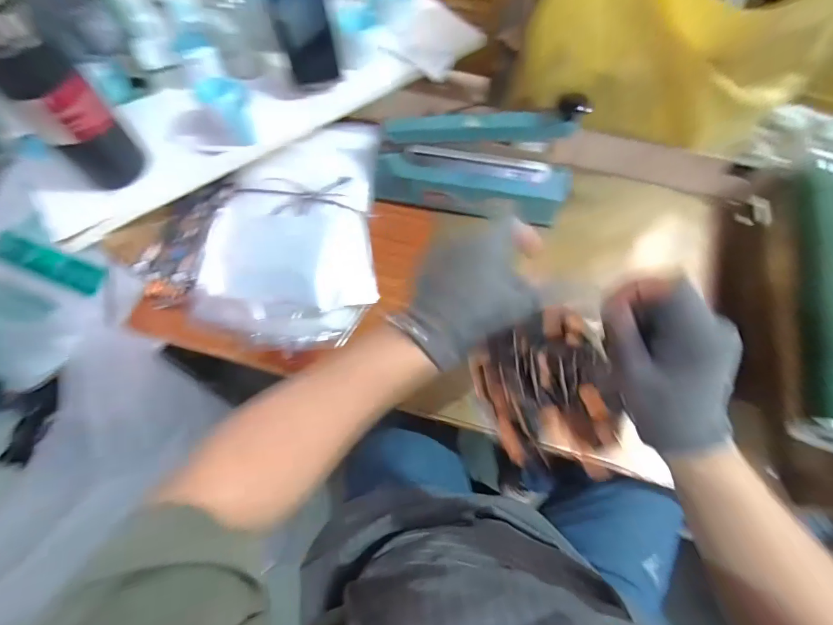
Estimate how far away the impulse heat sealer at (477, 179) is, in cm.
57.5
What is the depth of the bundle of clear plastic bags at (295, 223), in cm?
56.4
